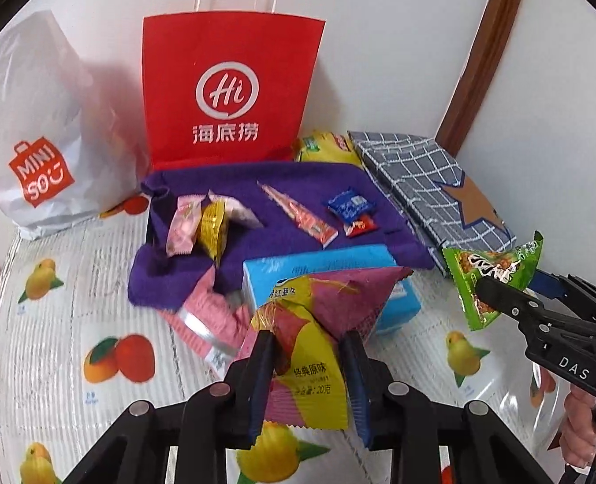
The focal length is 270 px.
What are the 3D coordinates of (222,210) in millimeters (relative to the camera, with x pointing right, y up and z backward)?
(-78, 34, -274)

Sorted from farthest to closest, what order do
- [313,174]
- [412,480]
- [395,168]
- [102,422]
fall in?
[395,168] → [313,174] → [102,422] → [412,480]

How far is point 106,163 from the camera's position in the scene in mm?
289

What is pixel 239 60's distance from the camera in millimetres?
286

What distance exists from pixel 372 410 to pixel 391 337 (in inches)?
9.08

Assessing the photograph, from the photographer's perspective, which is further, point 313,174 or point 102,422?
point 313,174

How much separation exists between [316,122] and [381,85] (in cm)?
16.9

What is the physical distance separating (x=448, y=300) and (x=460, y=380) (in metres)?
0.118

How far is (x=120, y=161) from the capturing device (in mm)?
314

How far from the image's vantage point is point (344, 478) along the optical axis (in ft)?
0.516

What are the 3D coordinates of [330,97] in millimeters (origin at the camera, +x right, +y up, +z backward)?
(62, 292, -485)

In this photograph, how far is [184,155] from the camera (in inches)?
14.33

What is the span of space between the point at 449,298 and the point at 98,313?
0.435 meters

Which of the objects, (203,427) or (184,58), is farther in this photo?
(184,58)

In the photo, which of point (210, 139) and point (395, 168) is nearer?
point (210, 139)

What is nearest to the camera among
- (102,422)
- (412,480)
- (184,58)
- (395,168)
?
(412,480)

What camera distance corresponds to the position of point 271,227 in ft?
1.167

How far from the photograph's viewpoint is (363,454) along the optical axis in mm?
175

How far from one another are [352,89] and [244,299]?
1.535 ft

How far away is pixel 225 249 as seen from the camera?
30.3 cm

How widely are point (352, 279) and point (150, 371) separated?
20.7 cm

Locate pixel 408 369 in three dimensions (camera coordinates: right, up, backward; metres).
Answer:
(0.116, -0.132, -0.245)

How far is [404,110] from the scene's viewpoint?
56.1 centimetres
